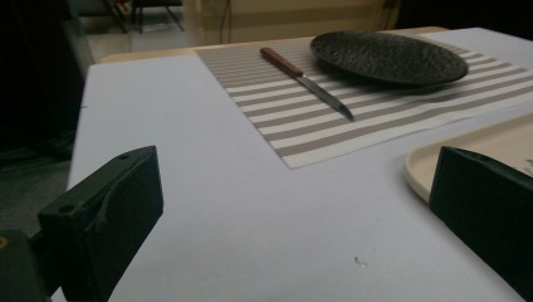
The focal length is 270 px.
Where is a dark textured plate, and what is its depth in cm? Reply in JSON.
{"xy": [387, 57], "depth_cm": 40.7}
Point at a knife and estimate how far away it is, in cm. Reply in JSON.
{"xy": [306, 81], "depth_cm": 33.4}
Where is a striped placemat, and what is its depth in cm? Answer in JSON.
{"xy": [351, 118], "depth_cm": 27.2}
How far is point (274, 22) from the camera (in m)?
1.657
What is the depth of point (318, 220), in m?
0.175
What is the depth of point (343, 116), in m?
0.278
